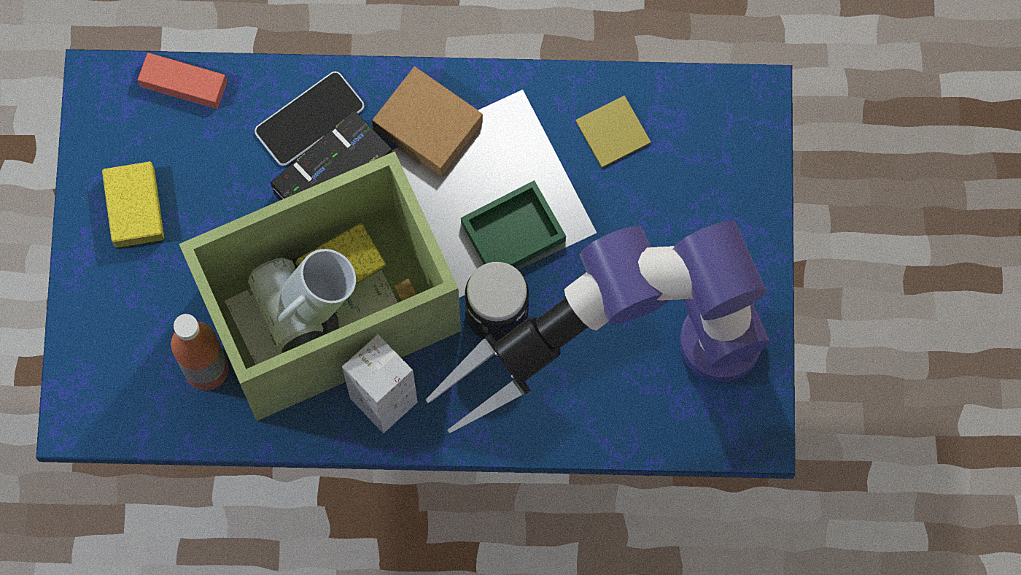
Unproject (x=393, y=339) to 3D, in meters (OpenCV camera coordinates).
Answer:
(-0.153, 0.068, 3.319)

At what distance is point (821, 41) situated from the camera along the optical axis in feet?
14.888

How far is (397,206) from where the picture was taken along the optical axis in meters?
3.409

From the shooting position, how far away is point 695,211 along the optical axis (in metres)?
3.481

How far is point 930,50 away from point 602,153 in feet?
4.048

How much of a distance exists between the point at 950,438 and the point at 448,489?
0.862 metres

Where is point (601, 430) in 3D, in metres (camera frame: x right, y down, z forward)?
(0.121, 0.192, 3.400)

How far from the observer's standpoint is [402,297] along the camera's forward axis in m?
3.412

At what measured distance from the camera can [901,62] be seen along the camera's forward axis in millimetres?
4528

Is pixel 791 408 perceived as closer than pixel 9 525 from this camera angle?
Yes

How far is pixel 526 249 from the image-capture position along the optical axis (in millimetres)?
3463

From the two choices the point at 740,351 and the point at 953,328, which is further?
the point at 953,328

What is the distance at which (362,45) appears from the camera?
4533 mm

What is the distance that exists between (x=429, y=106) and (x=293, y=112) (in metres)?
0.191

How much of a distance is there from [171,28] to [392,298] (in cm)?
128.6

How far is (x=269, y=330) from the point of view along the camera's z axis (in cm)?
342.0
